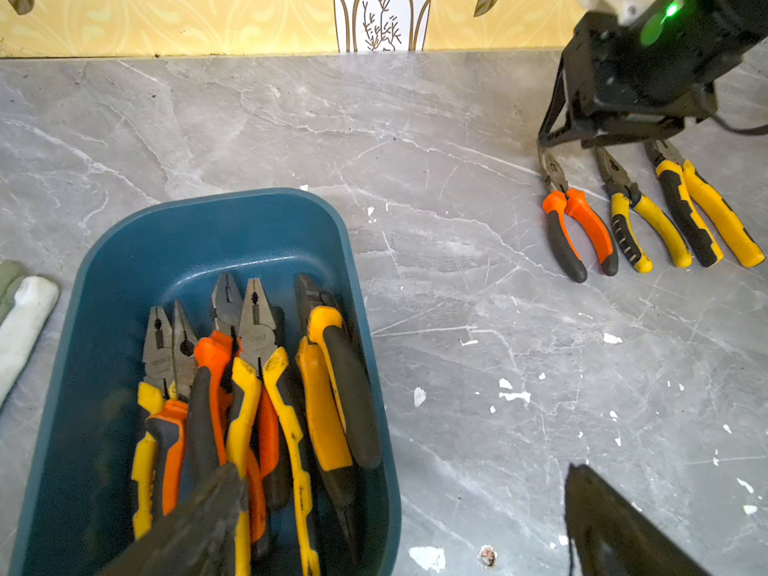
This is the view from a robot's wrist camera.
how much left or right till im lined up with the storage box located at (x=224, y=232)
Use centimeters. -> Left: 13.3 cm
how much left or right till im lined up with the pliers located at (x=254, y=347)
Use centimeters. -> Left: 9.3 cm
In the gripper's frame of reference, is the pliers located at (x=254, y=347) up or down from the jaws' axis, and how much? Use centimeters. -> Down: 4.3 cm
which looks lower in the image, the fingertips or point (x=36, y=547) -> Point (x=36, y=547)
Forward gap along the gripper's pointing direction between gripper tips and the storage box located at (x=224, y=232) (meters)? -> About 0.188 m
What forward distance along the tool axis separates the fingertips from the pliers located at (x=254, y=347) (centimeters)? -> About 11.8 cm
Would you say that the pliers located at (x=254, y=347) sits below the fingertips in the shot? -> No
